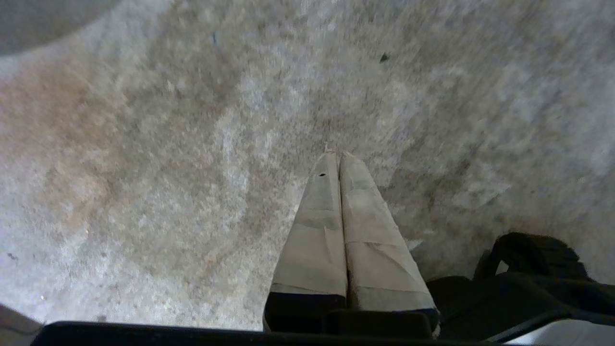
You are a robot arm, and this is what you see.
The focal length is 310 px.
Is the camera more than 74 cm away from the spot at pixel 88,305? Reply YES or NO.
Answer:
NO
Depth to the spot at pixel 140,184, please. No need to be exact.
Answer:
It's 50 cm away.
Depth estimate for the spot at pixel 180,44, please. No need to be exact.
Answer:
The depth is 45 cm.
